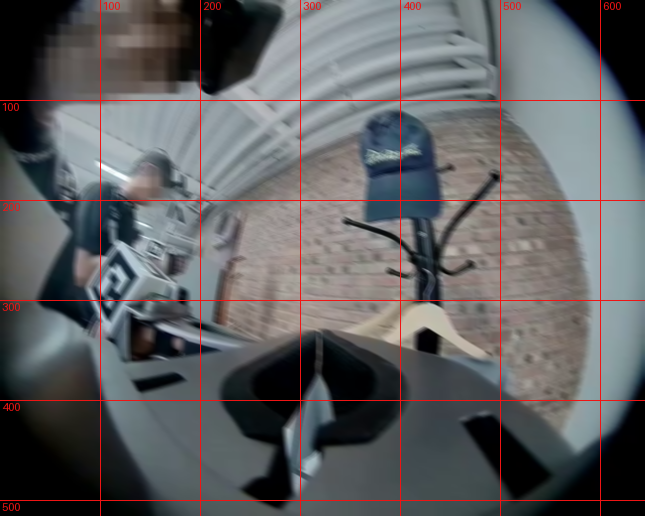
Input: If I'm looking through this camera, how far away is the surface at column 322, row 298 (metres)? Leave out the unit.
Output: 0.809
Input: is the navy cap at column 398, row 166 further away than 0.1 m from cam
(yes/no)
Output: yes
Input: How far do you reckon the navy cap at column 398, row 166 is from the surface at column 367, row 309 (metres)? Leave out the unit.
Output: 0.620
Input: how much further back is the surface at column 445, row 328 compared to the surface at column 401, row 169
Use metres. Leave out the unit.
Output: 0.031
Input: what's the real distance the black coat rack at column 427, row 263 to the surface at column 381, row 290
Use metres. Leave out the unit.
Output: 0.388
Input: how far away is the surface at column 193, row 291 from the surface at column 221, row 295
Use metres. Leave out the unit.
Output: 0.286
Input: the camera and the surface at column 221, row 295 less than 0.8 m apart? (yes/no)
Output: no
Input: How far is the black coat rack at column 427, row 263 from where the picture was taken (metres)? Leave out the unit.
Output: 0.300
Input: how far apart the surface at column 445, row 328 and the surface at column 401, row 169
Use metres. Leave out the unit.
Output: 0.285
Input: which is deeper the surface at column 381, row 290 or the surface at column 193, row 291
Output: surface at column 193, row 291
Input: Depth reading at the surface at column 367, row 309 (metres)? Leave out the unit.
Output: 0.669
